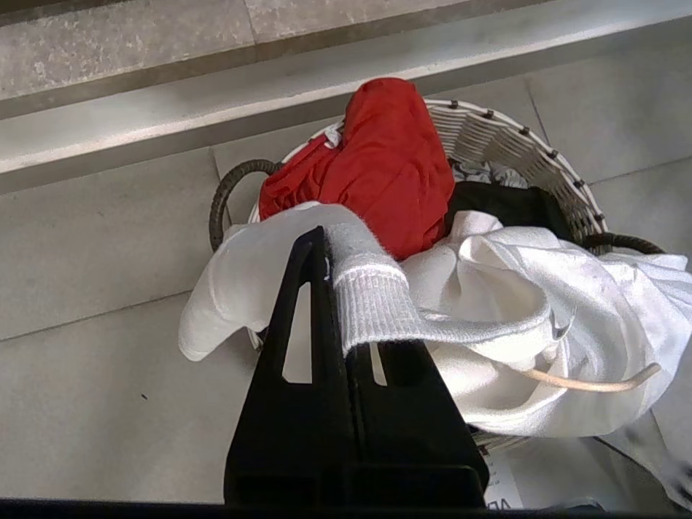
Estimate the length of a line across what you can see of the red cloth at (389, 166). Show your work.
Physical size ≈ 15.3 cm
Opposite edges: (309, 142), (453, 186)
Apparent size = sqrt((453 - 309)^2 + (186 - 142)^2) = 151 px
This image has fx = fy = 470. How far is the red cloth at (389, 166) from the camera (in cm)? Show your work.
Distance from the camera = focal length * physical size / apparent size = 470 * 15.3 / 151 = 47.6 cm
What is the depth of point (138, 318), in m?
0.767
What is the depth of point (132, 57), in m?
0.561
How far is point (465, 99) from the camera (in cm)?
87.3
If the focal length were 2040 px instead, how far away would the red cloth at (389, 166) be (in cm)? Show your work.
Distance from the camera = focal length * physical size / apparent size = 2040 * 15.3 / 151 = 206.7 cm
